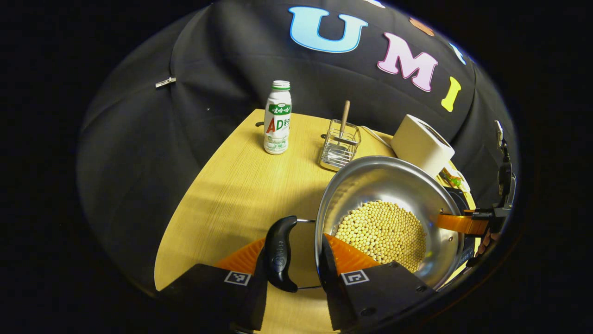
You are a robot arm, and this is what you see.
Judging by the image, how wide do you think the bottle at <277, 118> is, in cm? ~5.5 centimetres.
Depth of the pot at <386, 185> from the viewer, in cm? ~22.2 centimetres.
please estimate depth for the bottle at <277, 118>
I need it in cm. ~29.5 centimetres.
